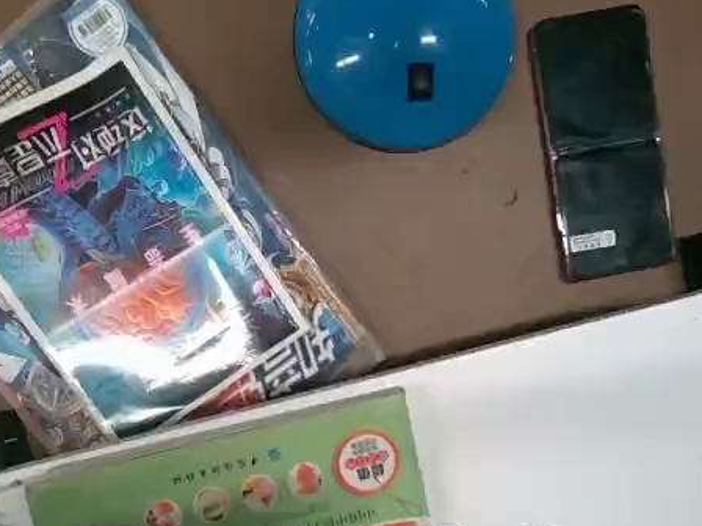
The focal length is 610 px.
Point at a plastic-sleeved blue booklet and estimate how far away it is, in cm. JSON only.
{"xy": [80, 395], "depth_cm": 35.7}
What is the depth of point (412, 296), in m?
0.404
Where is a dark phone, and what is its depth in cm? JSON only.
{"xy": [596, 100], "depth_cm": 38.9}
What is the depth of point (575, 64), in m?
0.386
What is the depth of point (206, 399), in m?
0.382
